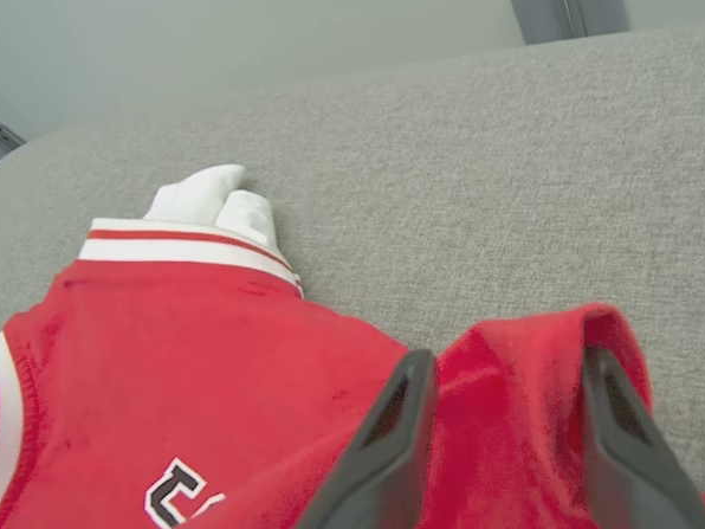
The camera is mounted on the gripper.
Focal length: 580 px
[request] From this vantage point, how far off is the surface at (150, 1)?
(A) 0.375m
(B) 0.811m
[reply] (B)
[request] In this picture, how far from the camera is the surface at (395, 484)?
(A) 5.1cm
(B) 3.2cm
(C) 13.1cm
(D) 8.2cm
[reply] (D)
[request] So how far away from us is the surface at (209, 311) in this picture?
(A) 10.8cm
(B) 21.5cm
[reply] (B)
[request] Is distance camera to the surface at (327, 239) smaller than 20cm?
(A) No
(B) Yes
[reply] (A)
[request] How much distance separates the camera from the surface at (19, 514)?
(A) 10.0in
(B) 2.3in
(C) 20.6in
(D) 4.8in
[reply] (A)
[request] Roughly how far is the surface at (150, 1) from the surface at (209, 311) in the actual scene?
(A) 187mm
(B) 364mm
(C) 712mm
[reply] (C)
